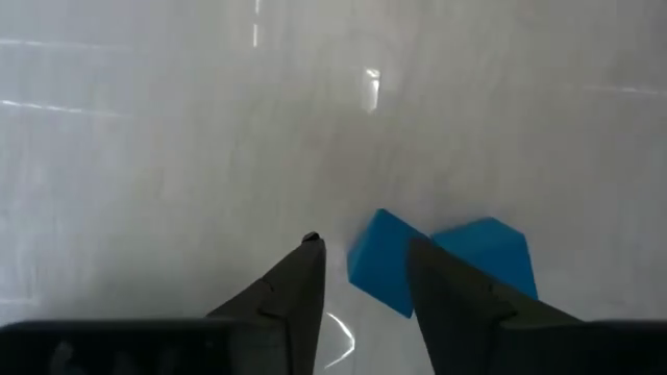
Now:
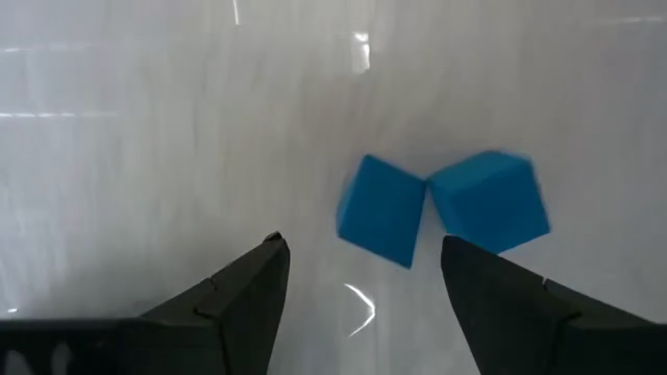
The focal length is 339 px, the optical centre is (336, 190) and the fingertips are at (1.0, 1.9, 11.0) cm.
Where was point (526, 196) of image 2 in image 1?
[518, 265]
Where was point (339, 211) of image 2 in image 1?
[351, 258]
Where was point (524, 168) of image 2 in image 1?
[519, 239]
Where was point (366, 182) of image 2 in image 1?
[379, 233]
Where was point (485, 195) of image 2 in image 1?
[481, 259]
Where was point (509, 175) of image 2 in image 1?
[504, 244]
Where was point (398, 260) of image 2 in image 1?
[398, 309]
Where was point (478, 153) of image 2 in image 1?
[478, 220]
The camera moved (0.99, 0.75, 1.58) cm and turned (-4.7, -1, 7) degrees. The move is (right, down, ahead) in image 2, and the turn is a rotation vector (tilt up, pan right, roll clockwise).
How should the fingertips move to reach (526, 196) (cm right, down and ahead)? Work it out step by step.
In image 1: (518, 265)
Lens distortion: small
Without the rotation = (518, 265) rotated by (4.7, 1, -7) degrees = (530, 214)
Shift in y = 214 - 196 = 18 px
Pixels from centre = 214 - 190 = 24 px
Depth = (focal length * move down - pixels from centre * move ahead) / shift = (339 * 0.75 - 24 * 1.58) / 18 = (254.25 - 37.92) / 18 = 216.33 / 18 = 12.0 cm
Right of the camera = (x - centre x) * depth / focal length = (526 - 336) * 12.0 / 339 = 6.7 cm
Down from the camera = (y - centre y) * depth / focal length = (196 - 190) * 12.0 / 339 = 0.2 cm
Offset = (right, down, depth) - fingertips = (6.7, 0.2, 12.0) - (1.0, 1.9, 11.0) = (5.7, -1.7, 1.0) cm
Between the fingers? no
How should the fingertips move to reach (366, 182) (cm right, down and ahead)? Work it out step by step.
In image 1: (379, 233)
Lens distortion: small
Without the rotation = (379, 233) rotated by (4.7, 1, -7) degrees = (388, 199)
Shift in x = 388 - 366 = 22 px
Pixels from centre = 388 - 336 = 52 px
Depth = (focal length * move right - pixels from centre * move ahead) / shift = (339 * 0.99 - 52 * 1.58) / 22 = (335.61 - 82.16) / 22 = 253.45 / 22 = 11.5 cm
Right of the camera = (x - centre x) * depth / focal length = (366 - 336) * 11.5 / 339 = 1.0 cm
Down from the camera = (y - centre y) * depth / focal length = (182 - 190) * 11.5 / 339 = -0.3 cm
Offset = (right, down, depth) - fingertips = (1.0, -0.3, 11.5) - (1.0, 1.9, 11.0) = (0.0, -2.2, 0.5) cm
Between the fingers? no
